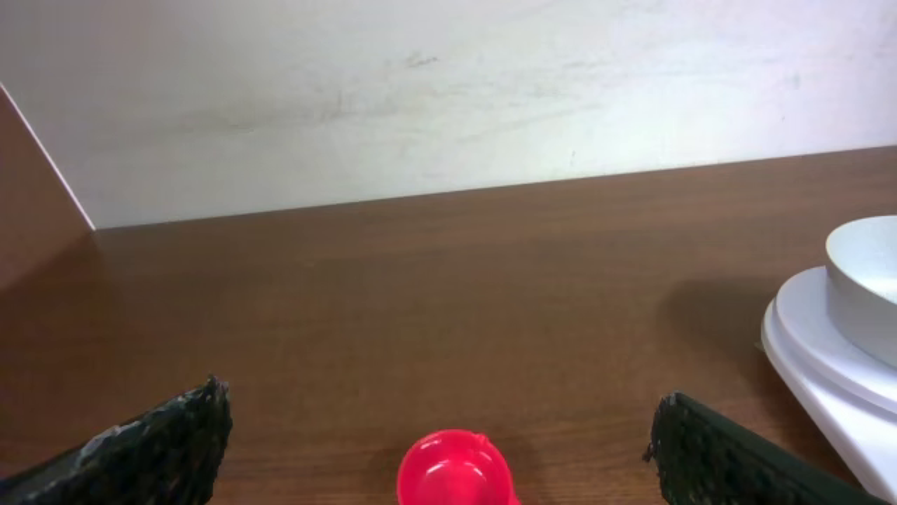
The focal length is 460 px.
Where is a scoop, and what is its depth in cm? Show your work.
Location: (452, 470)
Endpoints: (400, 467), (508, 467)
Apparent size = 508 - 400 = 108 px
Real size ≈ 5.6 cm
Depth = focal length * real size / apparent size = 460 * 5.6 / 108 = 23.9 cm
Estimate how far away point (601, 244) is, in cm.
46.4
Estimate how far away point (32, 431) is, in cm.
33.3
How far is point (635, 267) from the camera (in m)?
0.423
